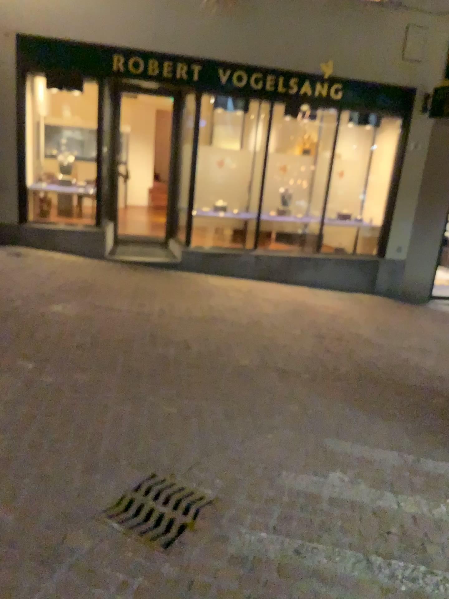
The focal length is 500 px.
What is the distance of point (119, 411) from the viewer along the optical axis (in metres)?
3.22

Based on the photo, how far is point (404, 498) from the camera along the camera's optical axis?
2756mm

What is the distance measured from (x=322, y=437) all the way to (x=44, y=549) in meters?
2.00

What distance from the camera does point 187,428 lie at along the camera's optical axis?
3.19 metres

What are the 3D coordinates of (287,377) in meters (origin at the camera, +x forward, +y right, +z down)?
(4.50, 0.57, 0.75)

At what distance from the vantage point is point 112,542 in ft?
6.76

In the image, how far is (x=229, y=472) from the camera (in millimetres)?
2756

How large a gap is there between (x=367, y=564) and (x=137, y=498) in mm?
1064

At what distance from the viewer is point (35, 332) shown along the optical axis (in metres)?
4.39

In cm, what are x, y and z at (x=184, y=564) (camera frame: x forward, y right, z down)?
(199, -15, 107)

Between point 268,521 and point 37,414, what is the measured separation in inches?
59.3

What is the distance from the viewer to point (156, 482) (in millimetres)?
2557

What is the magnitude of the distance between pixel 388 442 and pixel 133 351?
2.21 meters

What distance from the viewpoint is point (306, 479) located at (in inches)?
110

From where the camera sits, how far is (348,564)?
83.3 inches

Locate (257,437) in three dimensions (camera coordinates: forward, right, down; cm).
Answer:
(324, 22, 93)
